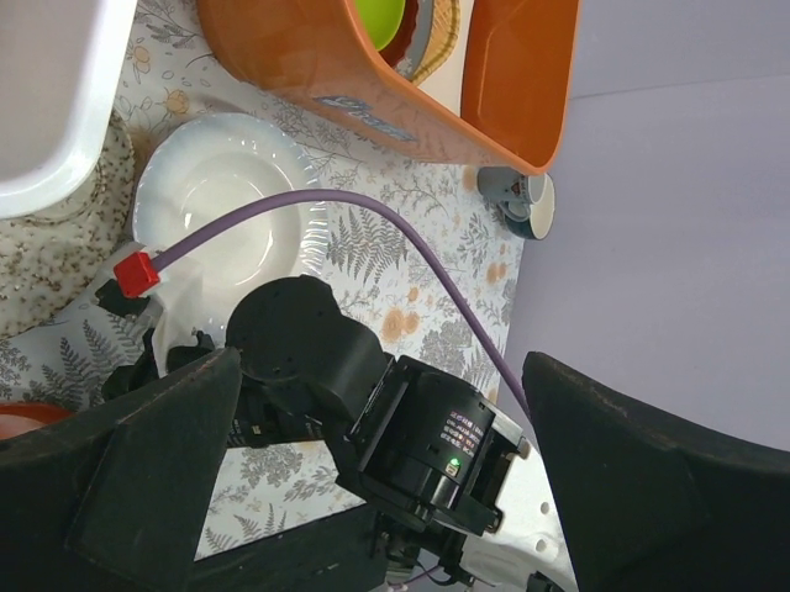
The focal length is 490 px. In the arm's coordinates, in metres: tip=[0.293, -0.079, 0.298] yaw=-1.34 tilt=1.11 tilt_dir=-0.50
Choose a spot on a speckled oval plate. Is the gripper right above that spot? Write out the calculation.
Speckled oval plate: pixel (53, 249)
Spot straight below the gripper: (105, 302)
Offset right in the image ≈ 0.007 m (as if seen from straight overhead; perspective puts the point's pixel left of the landing spot)
Offset up in the image ≈ 0.025 m
Image right, in the arm's axes = (cos(yaw), sin(yaw)) = (cos(-1.34), sin(-1.34)) = (0.229, -0.973)
Image up, in the arm's axes = (-sin(yaw), cos(yaw)) = (0.973, 0.229)
Move = offset right · image right + offset up · image up = 0.007 · (0.229, -0.973) + 0.025 · (0.973, 0.229) = (0.026, -0.001) m
Goal = tip + move = (0.293, -0.079) + (0.026, -0.001) = (0.319, -0.080) m
Distance to move = √(0.026² + (-0.001)²) = 0.026 m
Lined up (within 0.02 m)? 0.026 ≥ 0.02, so no
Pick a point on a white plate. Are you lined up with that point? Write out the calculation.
White plate: pixel (224, 160)
Spot straight below the gripper: (105, 302)
Offset right in the image ≈ 0.124 m
Offset up in the image ≈ 0.092 m
Image right, in the arm's axes = (cos(yaw), sin(yaw)) = (cos(-1.34), sin(-1.34)) = (0.229, -0.973)
Image up, in the arm's axes = (-sin(yaw), cos(yaw)) = (0.973, 0.229)
Move = offset right · image right + offset up · image up = 0.124 · (0.229, -0.973) + 0.092 · (0.973, 0.229) = (0.118, -0.100) m
Goal = tip + move = (0.293, -0.079) + (0.118, -0.100) = (0.411, -0.179) m
Distance to move = √(0.118² + (-0.100)²) = 0.155 m
Lined up (within 0.02 m)? 0.155 ≥ 0.02, so no
